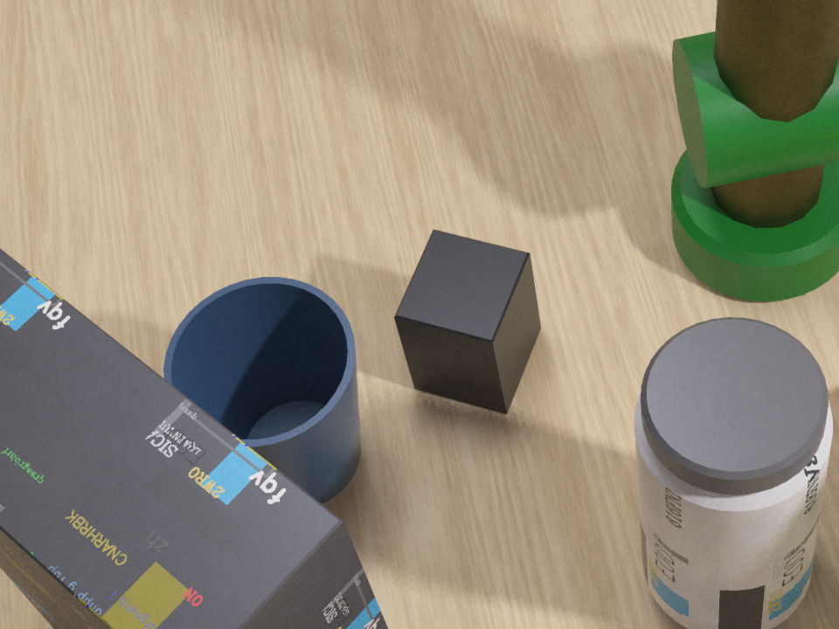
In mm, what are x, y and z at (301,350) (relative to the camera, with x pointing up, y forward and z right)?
(-15, 705, -49)

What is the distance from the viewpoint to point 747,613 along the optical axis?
0.63 metres

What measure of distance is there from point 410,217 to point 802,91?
21.3cm

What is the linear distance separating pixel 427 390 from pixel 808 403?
218 millimetres

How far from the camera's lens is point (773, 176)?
0.68 metres

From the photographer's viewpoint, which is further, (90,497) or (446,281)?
(446,281)

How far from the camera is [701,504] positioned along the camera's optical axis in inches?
21.88

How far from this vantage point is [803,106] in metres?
0.64

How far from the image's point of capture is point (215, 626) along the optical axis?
18.27 inches

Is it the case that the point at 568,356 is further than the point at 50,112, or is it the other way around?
the point at 50,112

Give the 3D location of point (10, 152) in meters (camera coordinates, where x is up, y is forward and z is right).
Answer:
(0.079, 0.833, -0.199)

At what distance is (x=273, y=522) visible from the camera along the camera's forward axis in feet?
1.57

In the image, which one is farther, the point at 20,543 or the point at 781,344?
the point at 781,344

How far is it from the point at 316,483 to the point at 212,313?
0.08m

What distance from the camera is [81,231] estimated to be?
802 mm

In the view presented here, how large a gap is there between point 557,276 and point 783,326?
100 mm

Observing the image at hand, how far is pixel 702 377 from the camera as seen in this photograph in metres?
0.56
